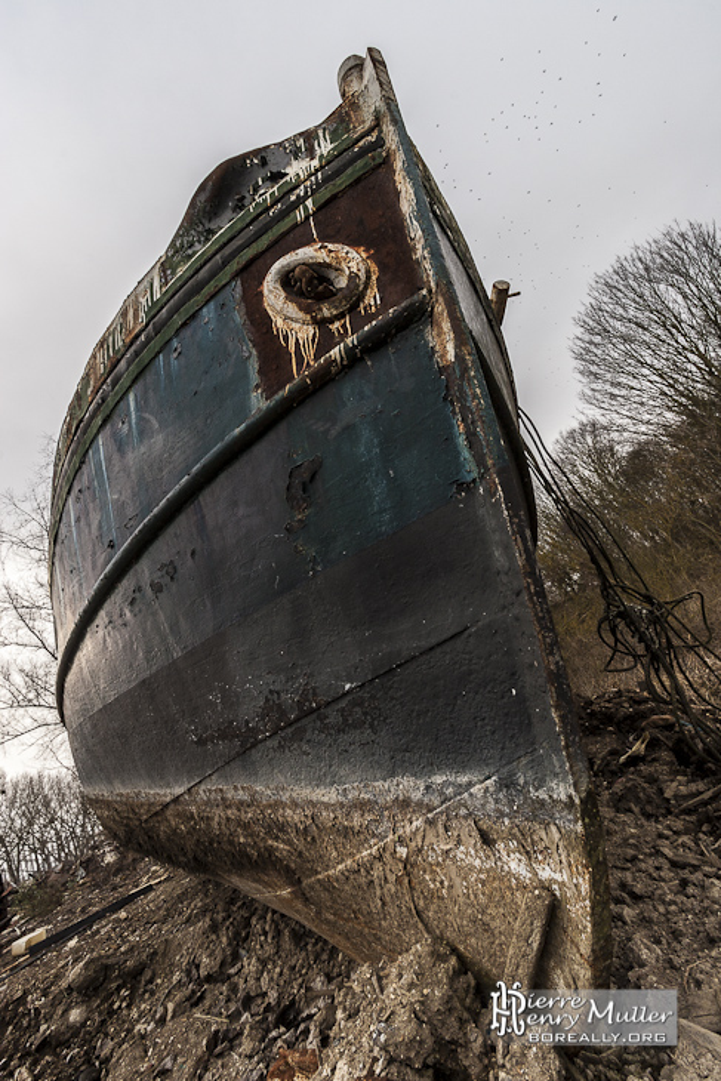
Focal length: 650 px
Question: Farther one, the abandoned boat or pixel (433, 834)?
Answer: As for the abandoned boat and pixel (433, 834), the farther away is the abandoned boat.

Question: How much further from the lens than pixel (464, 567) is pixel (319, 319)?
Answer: The front-to-back separation from pixel (464, 567) back to pixel (319, 319) is 0.32 m.

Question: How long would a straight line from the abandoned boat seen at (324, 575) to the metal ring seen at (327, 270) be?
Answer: Measured in 3D, the distance from the abandoned boat seen at (324, 575) to the metal ring seen at (327, 270) is 1.13 m.

